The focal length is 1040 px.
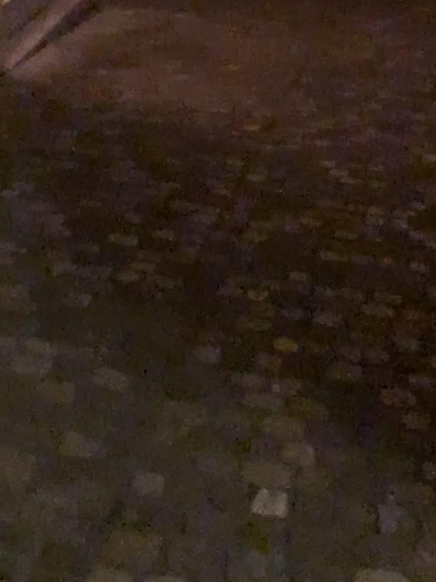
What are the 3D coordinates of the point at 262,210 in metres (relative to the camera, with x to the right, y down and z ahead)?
(0.16, -0.29, 3.67)

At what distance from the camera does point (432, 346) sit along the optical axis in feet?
9.21

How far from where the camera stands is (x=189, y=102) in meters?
4.88

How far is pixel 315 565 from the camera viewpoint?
1936mm

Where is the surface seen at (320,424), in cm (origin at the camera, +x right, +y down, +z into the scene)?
(23, 30, 239)

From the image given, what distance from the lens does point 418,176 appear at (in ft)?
13.7

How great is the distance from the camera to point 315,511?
2.08 metres

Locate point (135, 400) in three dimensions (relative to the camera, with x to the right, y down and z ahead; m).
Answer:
(-0.19, 0.25, 2.42)

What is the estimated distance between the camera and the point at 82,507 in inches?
80.5

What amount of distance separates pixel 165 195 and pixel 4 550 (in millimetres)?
1988

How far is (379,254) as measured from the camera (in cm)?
340

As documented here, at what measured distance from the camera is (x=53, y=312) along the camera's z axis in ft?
9.07

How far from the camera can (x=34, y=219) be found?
132 inches
